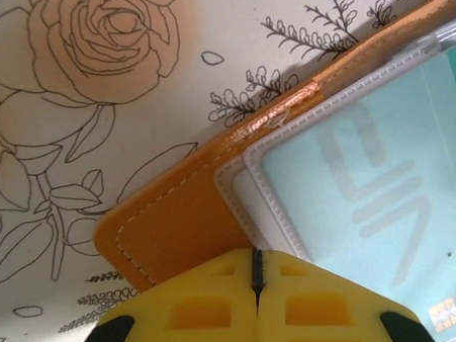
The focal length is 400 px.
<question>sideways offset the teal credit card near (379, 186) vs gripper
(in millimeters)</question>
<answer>30 right</answer>
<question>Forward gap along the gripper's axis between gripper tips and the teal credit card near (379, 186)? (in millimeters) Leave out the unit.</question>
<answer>11</answer>
